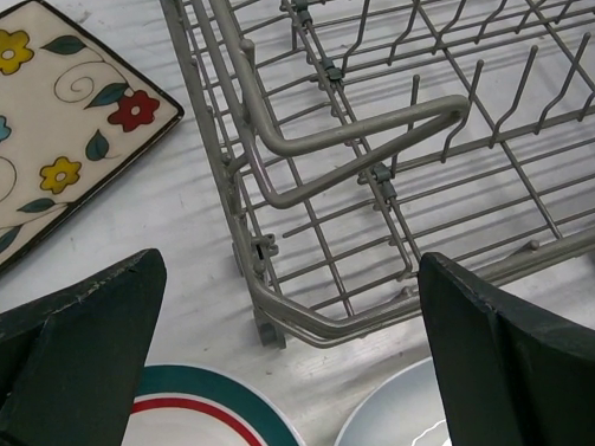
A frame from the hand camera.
Say how far the tool tip is from the dish rack at x=516, y=39. Use a full sentence. Answer: The straight-line distance between the gripper tips and the dish rack at x=516, y=39 is 41.3 cm.
Quick one: depth of the cream floral plate at x=45, y=115? Use a full sentence. Answer: The estimated depth of the cream floral plate at x=45, y=115 from the camera is 39.2 cm.
What depth does the camera see the white oval plate at x=202, y=432 at? Use a full sentence. Answer: The range from the camera to the white oval plate at x=202, y=432 is 29.7 cm.
Where does the cream floral plate at x=45, y=115 sit laterally compared with the fingertips? Use a full sentence. Answer: I need to move sideways to line up with the cream floral plate at x=45, y=115, and the move is 21.8 cm left.
Side of the white oval plate at x=202, y=432 with respect to the end effector: left or right? Use a full sentence. Answer: To line up with the white oval plate at x=202, y=432, the gripper must shift left.
